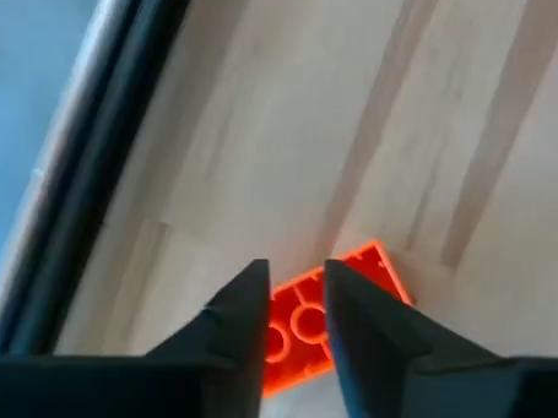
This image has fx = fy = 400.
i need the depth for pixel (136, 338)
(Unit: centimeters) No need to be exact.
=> 17 cm
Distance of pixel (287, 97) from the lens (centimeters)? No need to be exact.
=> 16 cm
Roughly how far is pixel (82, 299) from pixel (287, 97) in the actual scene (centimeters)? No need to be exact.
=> 13 cm
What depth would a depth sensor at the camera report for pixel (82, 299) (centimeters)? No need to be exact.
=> 17 cm
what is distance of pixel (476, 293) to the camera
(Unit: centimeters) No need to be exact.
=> 14 cm
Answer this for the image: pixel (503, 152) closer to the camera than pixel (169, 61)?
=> yes
